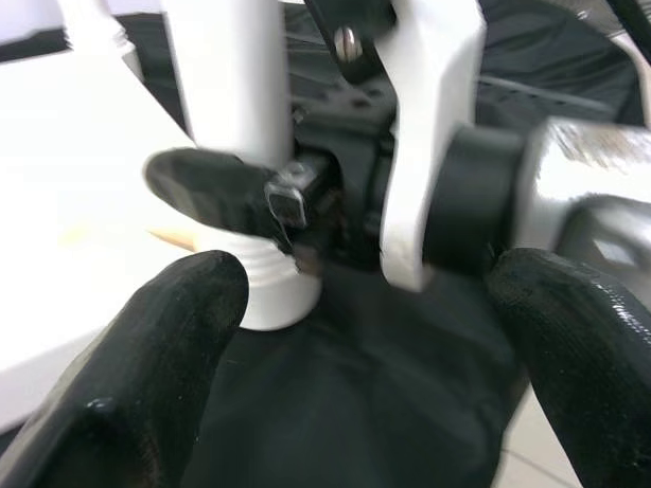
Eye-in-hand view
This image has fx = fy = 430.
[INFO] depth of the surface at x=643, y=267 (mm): 93
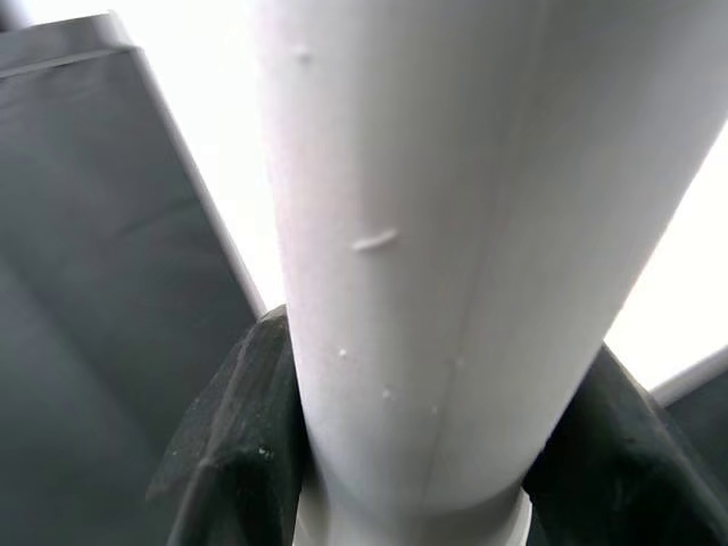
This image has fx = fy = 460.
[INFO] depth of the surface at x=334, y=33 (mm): 44
